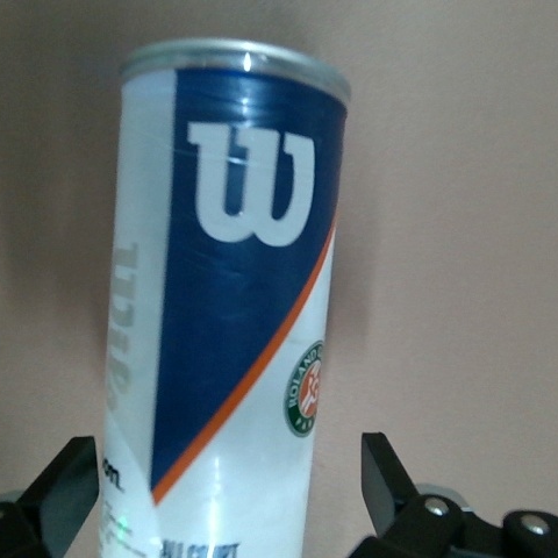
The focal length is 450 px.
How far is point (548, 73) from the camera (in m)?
0.189
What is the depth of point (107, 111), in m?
0.181
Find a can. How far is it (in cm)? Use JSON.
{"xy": [231, 127], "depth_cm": 10.9}
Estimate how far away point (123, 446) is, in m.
0.122
